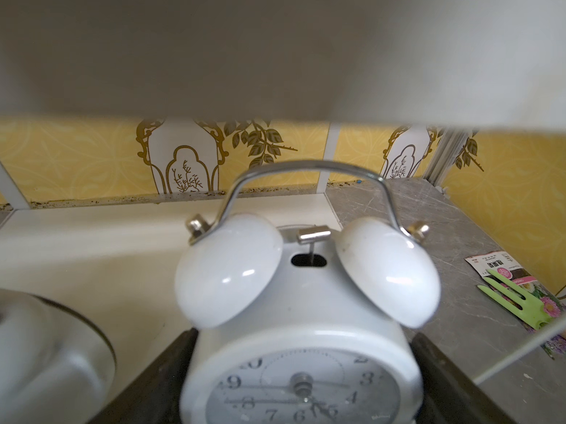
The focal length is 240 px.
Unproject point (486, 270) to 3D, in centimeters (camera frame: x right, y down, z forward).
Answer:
(38.2, 10.3, 43.4)

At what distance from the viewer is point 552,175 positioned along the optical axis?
44.9cm

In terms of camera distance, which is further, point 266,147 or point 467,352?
point 266,147

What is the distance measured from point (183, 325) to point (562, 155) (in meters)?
0.708

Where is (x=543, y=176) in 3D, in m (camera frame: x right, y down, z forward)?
(0.536, -0.067, 0.462)

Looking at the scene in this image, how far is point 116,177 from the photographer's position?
0.487 m

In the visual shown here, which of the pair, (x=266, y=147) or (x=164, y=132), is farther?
(x=266, y=147)

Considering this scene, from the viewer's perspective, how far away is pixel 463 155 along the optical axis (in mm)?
623

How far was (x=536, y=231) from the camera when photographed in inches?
18.96

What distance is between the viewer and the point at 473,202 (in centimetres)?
60.4

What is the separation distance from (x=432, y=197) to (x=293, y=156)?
37.1 centimetres

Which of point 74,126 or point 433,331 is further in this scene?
point 74,126

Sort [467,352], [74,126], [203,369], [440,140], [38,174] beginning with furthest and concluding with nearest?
[440,140] > [38,174] > [74,126] > [467,352] > [203,369]

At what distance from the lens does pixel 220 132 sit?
1.585 feet

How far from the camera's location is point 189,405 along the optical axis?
7.0 cm

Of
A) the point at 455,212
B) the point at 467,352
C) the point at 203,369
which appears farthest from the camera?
the point at 455,212

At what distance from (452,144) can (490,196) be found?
0.527ft

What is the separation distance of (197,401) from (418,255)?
0.074 meters

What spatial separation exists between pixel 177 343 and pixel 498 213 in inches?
28.37

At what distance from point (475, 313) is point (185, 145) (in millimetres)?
577

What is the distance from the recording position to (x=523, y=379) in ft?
1.016

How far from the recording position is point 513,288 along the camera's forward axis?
0.406 m

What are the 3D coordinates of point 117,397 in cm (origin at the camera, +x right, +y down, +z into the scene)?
(-4.2, 4.4, 6.6)
